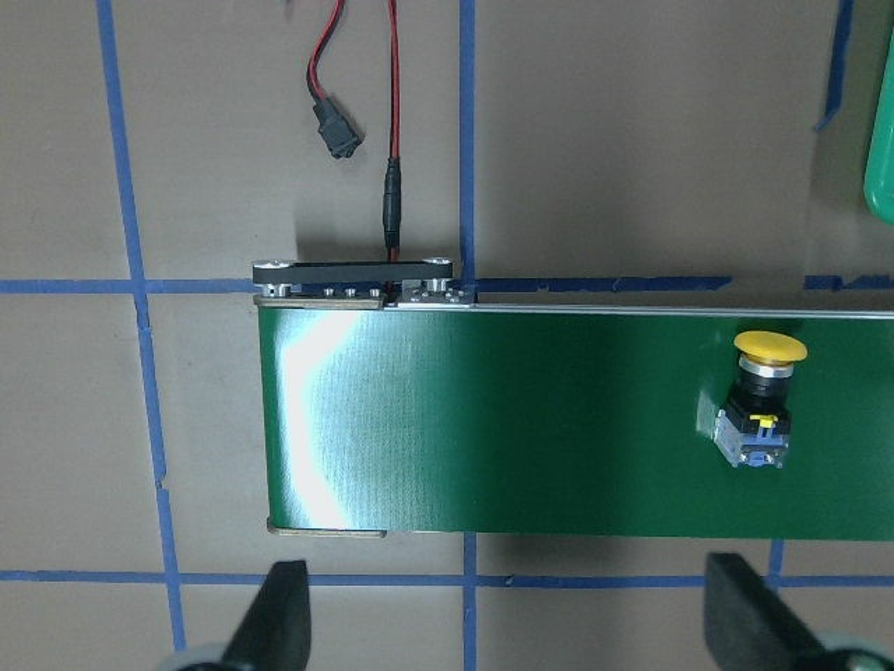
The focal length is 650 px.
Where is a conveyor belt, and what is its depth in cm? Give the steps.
Position in the image: (559, 448)
Endpoints: (574, 533), (578, 315)
Span in the image = √((578 − 574)² + (533 − 315)²) = 218 px
Actual span ≈ 14.5 cm
Depth = focal length × actual span ÷ span in the image = 650 × 14.5 ÷ 218 = 43.2 cm
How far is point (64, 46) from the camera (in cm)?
43.4
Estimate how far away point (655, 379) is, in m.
0.40
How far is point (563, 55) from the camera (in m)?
0.43
